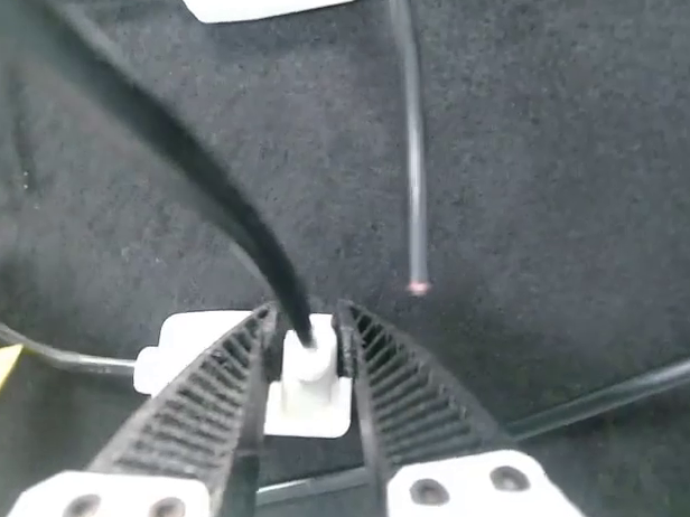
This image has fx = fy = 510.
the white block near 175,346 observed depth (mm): 127
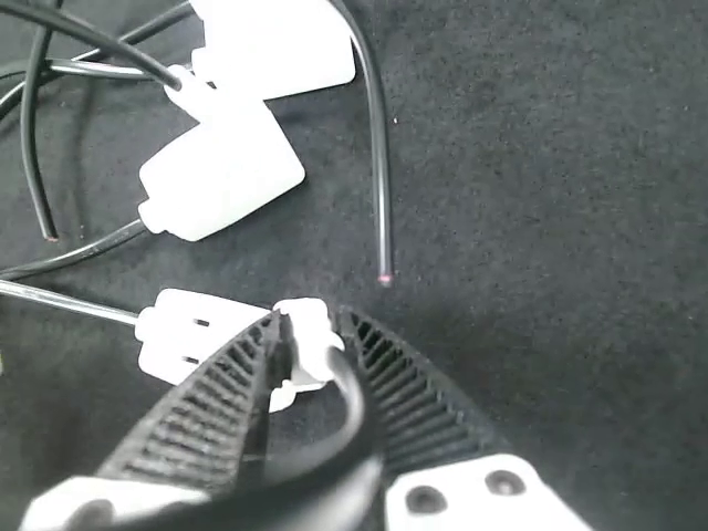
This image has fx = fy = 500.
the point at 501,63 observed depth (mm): 170
